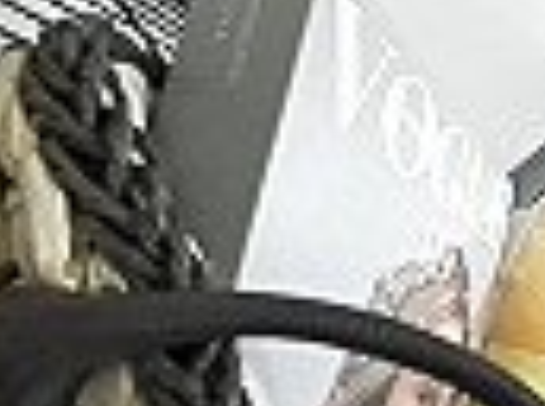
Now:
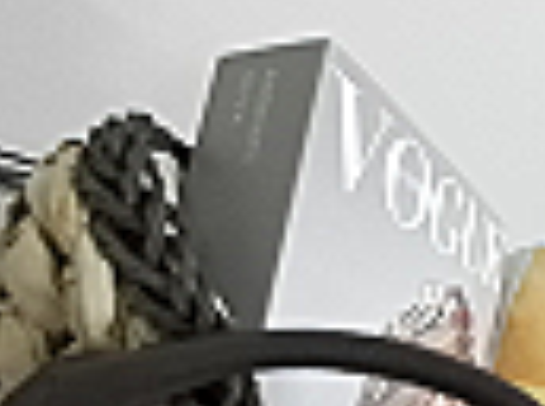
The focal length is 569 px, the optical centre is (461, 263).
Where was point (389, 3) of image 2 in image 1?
out of view
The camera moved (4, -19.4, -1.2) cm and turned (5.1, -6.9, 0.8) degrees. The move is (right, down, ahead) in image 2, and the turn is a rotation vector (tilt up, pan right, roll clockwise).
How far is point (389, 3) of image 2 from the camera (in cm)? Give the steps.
Same point in image 1: out of view, so can't triangulate
Depth ≈ 60.5 cm
